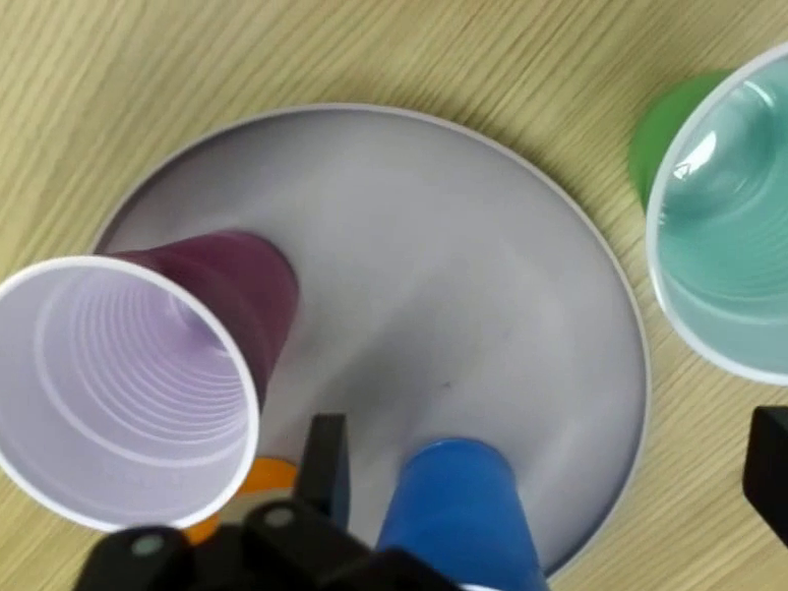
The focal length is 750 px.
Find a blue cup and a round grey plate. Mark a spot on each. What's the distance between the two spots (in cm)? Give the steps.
Blue cup: pixel (453, 519), depth ≈ 27.8 cm
Round grey plate: pixel (467, 336), depth ≈ 33.8 cm
Difference in the image plane ≈ 7.1 cm
Depth difference = 33.8 - 27.8 = 6.0 cm
Total distance = √(difference in the image plane² + depth difference²) = √(7.1² + 6.0²) = 9.3 cm
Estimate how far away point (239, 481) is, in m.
0.236
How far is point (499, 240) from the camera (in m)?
0.320
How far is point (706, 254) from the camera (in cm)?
28.5
